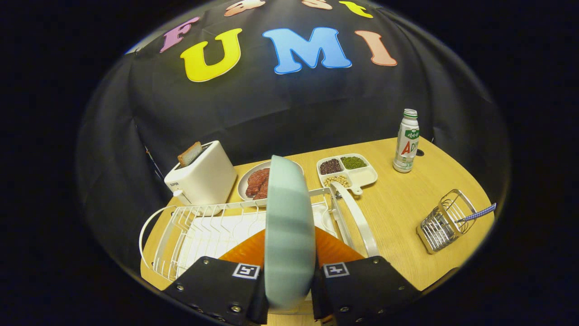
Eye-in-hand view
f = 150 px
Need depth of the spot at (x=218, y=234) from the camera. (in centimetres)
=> 28.0
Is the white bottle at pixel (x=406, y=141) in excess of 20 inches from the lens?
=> No
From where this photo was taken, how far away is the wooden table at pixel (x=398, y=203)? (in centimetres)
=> 27.0
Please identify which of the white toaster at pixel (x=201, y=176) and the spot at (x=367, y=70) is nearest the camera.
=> white toaster at pixel (x=201, y=176)
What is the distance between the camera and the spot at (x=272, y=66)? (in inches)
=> 18.2
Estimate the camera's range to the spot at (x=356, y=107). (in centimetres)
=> 59.1
